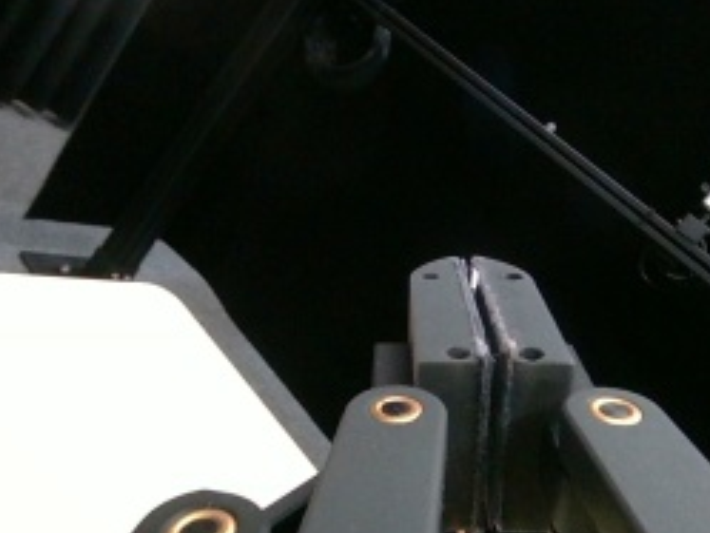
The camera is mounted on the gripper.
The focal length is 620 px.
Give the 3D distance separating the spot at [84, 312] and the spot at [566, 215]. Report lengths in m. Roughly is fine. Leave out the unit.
1.0

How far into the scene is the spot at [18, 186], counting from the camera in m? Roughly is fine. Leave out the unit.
1.9

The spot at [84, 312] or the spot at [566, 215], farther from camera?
spot at [566, 215]

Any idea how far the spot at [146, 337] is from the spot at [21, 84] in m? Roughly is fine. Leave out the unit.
2.2

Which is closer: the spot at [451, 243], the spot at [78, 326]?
spot at [78, 326]

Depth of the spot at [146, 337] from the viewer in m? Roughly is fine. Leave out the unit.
0.5

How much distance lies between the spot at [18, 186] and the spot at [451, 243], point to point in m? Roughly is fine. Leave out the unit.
1.4

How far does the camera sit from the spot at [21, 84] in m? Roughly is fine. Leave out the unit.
2.3

